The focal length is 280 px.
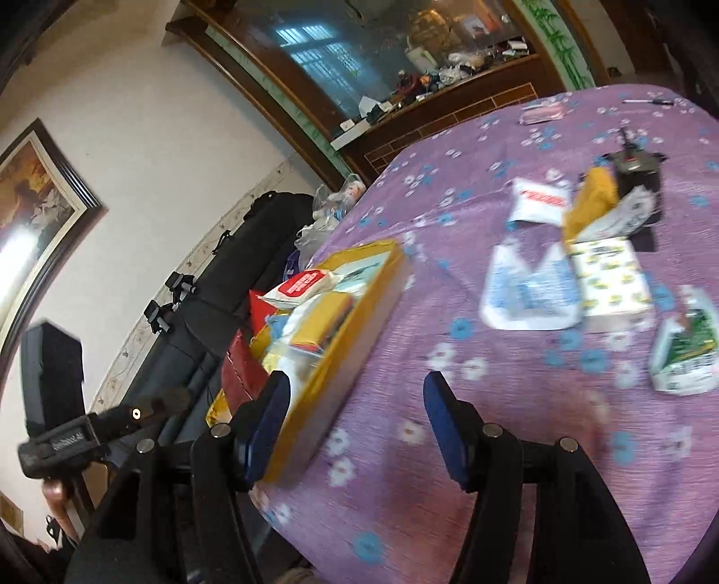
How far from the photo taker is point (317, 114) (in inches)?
50.58

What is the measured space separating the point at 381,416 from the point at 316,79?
5.876 ft

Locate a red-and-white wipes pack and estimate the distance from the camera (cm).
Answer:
[306,288], 37.0 cm

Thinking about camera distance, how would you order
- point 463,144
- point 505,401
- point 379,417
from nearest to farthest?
point 505,401, point 379,417, point 463,144

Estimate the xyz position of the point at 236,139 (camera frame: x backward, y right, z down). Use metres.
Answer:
(-1.421, -0.769, -1.045)

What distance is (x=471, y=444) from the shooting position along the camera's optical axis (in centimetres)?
6.7

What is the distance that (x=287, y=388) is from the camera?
0.112 metres

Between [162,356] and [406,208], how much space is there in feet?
3.750

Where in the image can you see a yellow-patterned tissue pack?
[616,283]

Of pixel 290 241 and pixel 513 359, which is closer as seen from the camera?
pixel 513 359

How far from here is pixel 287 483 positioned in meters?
0.200

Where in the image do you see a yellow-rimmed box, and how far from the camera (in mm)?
(355,324), 256 mm

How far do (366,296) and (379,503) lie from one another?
18.2 centimetres

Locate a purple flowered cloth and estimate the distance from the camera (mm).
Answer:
(419, 479), 153 mm

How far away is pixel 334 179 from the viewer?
1643 mm

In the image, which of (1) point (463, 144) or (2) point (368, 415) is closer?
(2) point (368, 415)

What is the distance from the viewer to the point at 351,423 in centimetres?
22.7

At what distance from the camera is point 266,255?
4.333ft

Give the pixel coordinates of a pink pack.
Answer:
(542,112)

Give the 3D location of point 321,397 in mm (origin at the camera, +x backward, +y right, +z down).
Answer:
(-225, -30, 80)

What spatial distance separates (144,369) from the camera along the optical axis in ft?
3.180

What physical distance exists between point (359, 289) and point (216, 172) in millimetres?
1546

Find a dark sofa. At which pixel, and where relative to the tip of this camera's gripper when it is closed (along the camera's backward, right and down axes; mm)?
(252, 252), offset (-1170, -522, -294)
